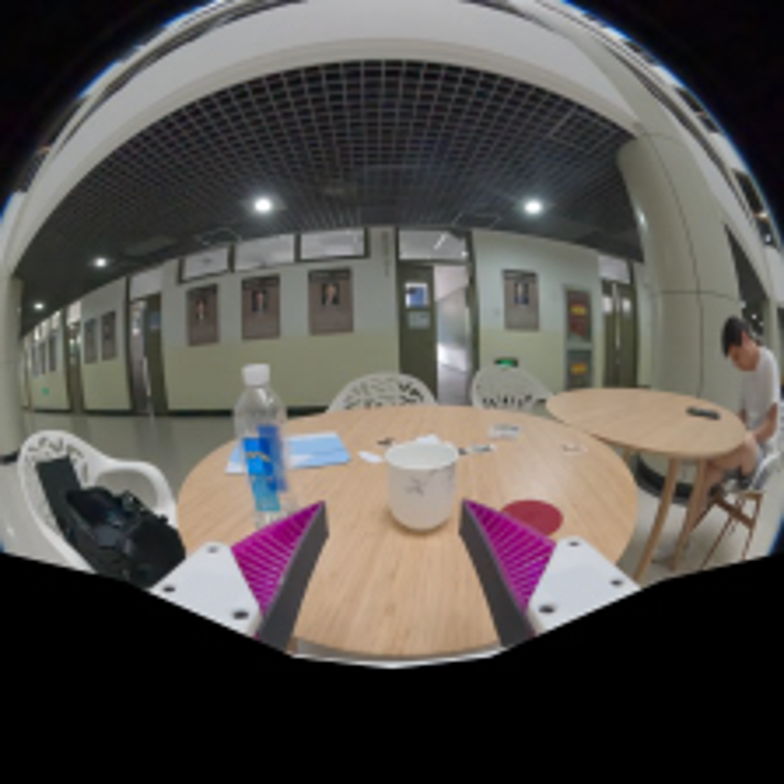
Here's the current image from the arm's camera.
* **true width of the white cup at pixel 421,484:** 3.0 in
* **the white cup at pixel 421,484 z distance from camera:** 13.7 in
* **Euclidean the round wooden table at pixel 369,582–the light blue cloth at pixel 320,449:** 17.3 in
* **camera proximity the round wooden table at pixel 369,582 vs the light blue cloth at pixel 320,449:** the round wooden table
